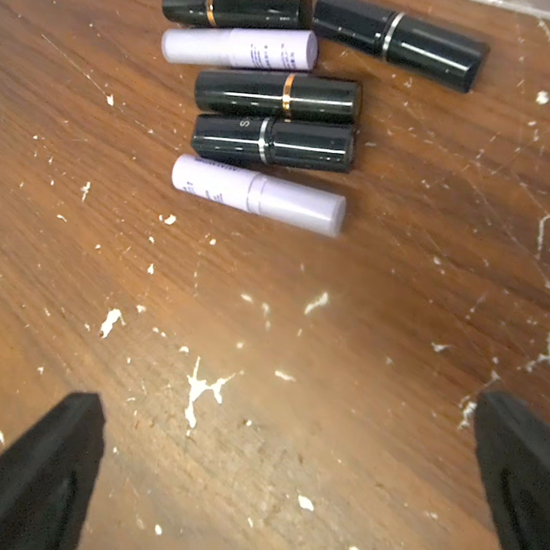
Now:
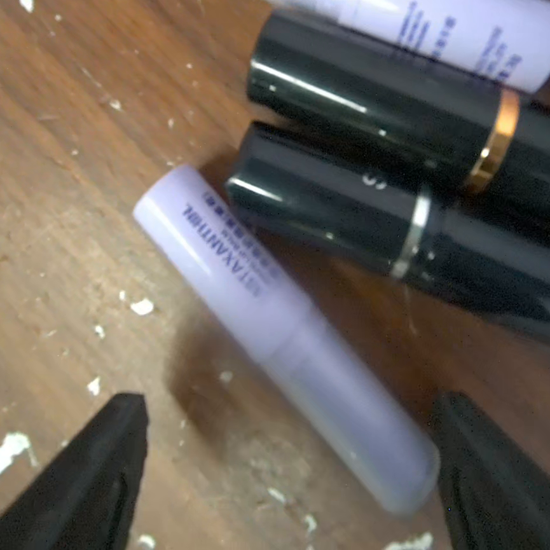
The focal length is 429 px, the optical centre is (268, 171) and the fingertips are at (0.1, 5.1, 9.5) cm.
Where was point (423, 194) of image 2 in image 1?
[265, 121]
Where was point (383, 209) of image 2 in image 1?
[251, 131]
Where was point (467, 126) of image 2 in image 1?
[276, 87]
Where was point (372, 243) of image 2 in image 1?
[252, 147]
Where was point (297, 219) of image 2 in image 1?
[224, 148]
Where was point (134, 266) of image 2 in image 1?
[164, 201]
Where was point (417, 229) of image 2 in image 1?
[262, 135]
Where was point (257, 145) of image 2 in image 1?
[202, 119]
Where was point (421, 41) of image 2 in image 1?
[261, 62]
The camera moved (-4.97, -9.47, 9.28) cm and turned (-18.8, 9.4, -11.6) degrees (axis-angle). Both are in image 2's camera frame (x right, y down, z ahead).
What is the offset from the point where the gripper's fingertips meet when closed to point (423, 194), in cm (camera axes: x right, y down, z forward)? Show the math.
Same point in image 1: (265, 121)
Lens distortion: small
Without the rotation = (265, 121) rotated by (18.8, -9.4, 11.6) degrees = (217, -41)
Disparity in y = -41 - 194 = -235 px
Pixels from centre = -41 - 171 = -212 px
Depth = (focal length * move down - pixels from centre * move ahead) / disparity = (429 * (-9.47) - (-212) * 9.28) / (-235) = (-4062.63 - (-1967.36)) / (-235) = -2095.27 / (-235) = 8.9 cm
Right of the camera = (x - centre x) * depth / focal length = (423 - 268) * 8.9 / 429 = 3.2 cm
Down from the camera = (y - centre y) * depth / focal length = (194 - 171) * 8.9 / 429 = 0.5 cm
From the fingertips = (right, down, depth) - fingertips = (3.2, 0.5, 8.9) - (0.1, 5.1, 9.5) = (3.1, -4.6, -0.6) cm
Between the fingers? no
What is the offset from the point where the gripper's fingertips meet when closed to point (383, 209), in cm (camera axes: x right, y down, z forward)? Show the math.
Same point in image 1: (251, 131)
Lens distortion: small
Without the rotation = (251, 131) rotated by (18.8, -9.4, 11.6) degrees = (199, -34)
Disparity in y = -34 - 209 = -243 px
Pixels from centre = -34 - 171 = -205 px
Depth = (focal length * move down - pixels from centre * move ahead) / disparity = (429 * (-9.47) - (-205) * 9.28) / (-243) = (-4062.63 - (-1902.4)) / (-243) = -2160.23 / (-243) = 8.9 cm
Right of the camera = (x - centre x) * depth / focal length = (383 - 268) * 8.9 / 429 = 2.4 cm
Down from the camera = (y - centre y) * depth / focal length = (209 - 171) * 8.9 / 429 = 0.8 cm
From the fingertips = (right, down, depth) - fingertips = (2.4, 0.8, 8.9) - (0.1, 5.1, 9.5) = (2.3, -4.3, -0.6) cm
Between the fingers? no
